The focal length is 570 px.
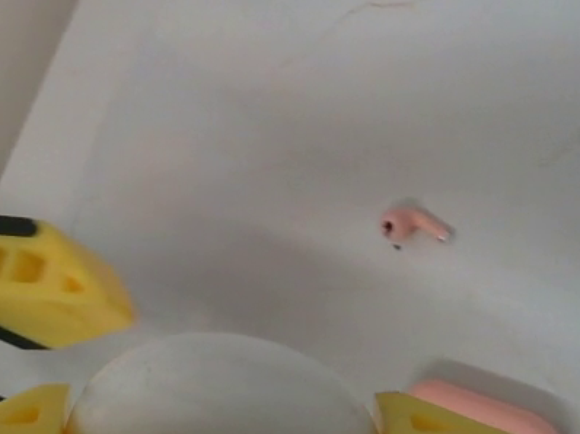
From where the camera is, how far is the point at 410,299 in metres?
0.262

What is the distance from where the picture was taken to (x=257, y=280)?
1.056 ft

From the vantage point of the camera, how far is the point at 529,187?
247 millimetres

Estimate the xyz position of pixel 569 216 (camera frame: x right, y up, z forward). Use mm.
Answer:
(107, 0, 234)

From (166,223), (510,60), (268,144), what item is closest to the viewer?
(510,60)

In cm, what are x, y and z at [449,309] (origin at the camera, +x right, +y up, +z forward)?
(6.7, -3.9, 25.1)

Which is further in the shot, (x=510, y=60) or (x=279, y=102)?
(x=279, y=102)

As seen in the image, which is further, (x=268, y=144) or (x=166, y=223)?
(x=166, y=223)

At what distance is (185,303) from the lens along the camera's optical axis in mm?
350

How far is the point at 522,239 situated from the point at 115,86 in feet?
1.240

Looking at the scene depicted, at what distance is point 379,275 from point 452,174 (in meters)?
0.057

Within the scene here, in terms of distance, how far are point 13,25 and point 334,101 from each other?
0.495 metres

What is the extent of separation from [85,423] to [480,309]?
198mm

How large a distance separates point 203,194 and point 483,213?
0.600ft

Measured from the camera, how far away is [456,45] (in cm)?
29.0

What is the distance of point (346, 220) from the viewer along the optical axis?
29.7 centimetres

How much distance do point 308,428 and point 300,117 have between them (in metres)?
0.280

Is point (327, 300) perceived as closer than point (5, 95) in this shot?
Yes

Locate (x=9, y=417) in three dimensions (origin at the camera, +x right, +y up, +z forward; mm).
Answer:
(-39, -28, 76)

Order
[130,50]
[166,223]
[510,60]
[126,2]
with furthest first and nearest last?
[126,2], [130,50], [166,223], [510,60]

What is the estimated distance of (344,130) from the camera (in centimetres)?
31.7

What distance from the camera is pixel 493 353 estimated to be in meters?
0.234

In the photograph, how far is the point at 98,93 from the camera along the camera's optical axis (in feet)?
1.685
